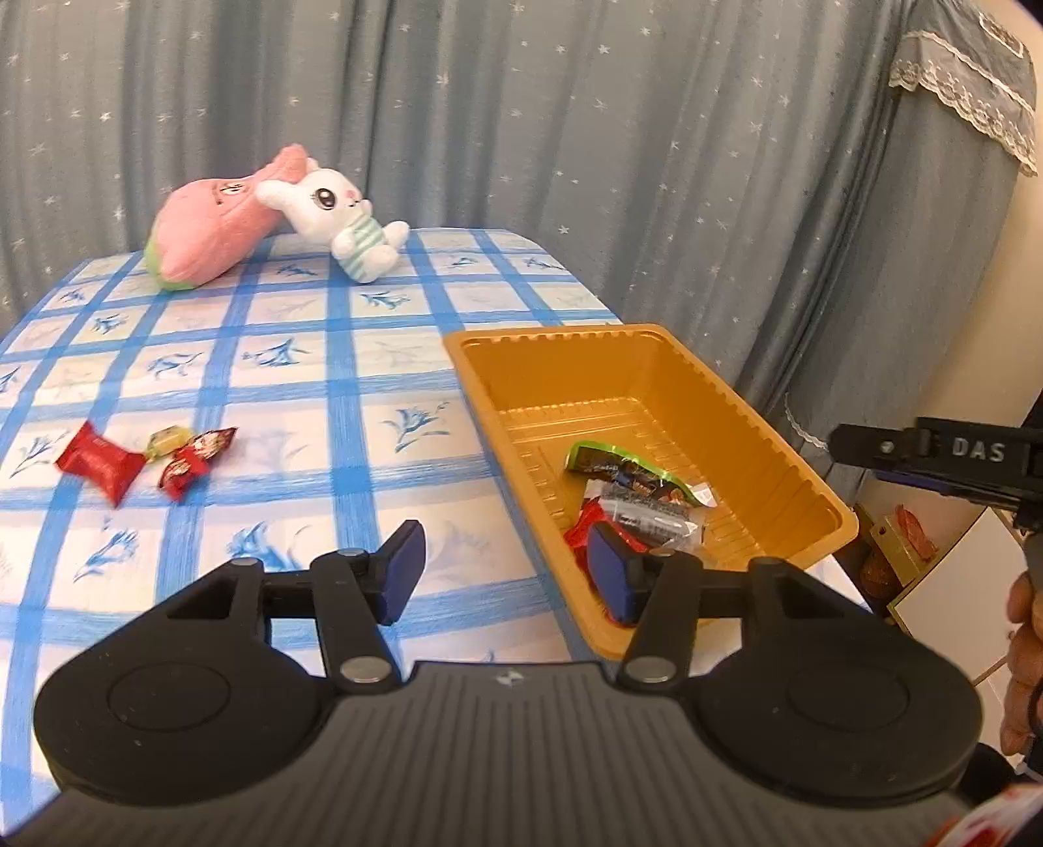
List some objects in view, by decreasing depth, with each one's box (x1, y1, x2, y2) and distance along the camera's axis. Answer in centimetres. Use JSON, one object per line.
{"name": "gray star curtain", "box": [0, 0, 1018, 452], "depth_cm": 90.9}
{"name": "white rabbit plush toy", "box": [255, 159, 409, 283], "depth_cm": 47.1}
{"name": "pink strawberry plush toy", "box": [145, 144, 308, 290], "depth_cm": 43.7}
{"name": "orange plastic tray", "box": [445, 324, 858, 658], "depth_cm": 40.2}
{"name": "green black snack packet", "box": [565, 441, 701, 506], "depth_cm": 32.3}
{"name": "yellow wrapped candy", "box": [144, 425, 194, 462], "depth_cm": 29.0}
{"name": "red candy packet", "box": [158, 427, 236, 502], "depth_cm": 27.9}
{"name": "red candy packet", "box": [564, 499, 649, 576], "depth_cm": 27.4}
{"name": "red candy packet", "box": [55, 422, 146, 507], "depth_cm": 24.9}

